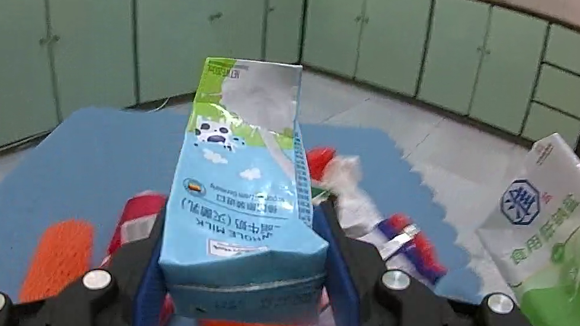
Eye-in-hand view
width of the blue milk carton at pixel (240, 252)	0.05 m
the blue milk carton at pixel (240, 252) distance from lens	0.09 m
